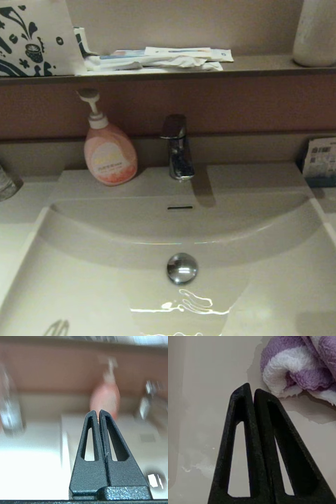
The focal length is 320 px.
> Camera distance of the spot at (208, 452)?
24.2 cm
> How far back from the lens is the spot at (176, 444)?
24.5 cm
> Distance of the spot at (318, 380) from the lens?
24.5 cm
> how far between the spot at (318, 380) and the spot at (176, 444)
11.9 cm
> Can you tell if the spot at (313, 417) is more than 55 cm away from the camera?
nope
> Is the spot at (297, 356) less than 40 cm out from the lens?
yep
